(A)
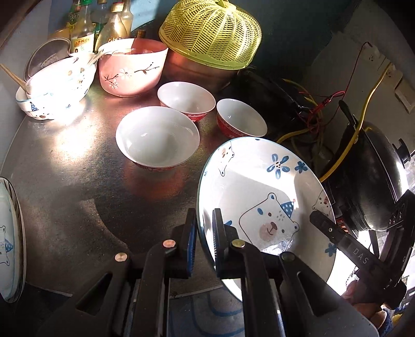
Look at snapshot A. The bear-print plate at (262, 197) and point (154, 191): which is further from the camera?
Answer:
Point (154, 191).
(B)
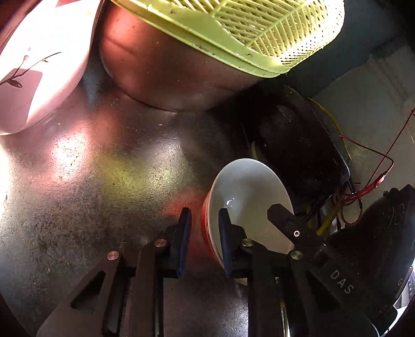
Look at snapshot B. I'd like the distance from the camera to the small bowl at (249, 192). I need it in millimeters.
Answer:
148 millimetres.
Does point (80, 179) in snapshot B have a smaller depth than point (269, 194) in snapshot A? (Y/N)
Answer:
Y.
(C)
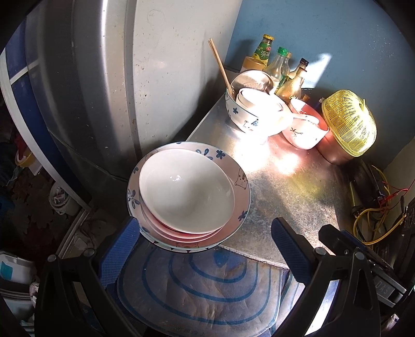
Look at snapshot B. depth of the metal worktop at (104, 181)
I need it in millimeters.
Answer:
108 millimetres.
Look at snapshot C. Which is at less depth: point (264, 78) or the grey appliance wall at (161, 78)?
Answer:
The grey appliance wall at (161, 78).
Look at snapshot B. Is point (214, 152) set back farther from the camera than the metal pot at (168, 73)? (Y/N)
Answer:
Y.
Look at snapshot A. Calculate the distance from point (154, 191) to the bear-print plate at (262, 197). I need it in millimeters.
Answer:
139 millimetres.
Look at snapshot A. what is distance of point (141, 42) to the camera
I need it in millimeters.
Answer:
263 millimetres.
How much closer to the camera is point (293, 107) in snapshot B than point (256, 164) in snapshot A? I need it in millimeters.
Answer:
43 millimetres.
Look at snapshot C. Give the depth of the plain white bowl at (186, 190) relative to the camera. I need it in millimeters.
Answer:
196 millimetres.
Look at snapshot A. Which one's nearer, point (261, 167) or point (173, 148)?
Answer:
Point (261, 167).
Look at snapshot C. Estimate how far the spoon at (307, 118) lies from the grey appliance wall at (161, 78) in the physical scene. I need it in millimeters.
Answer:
350 millimetres.
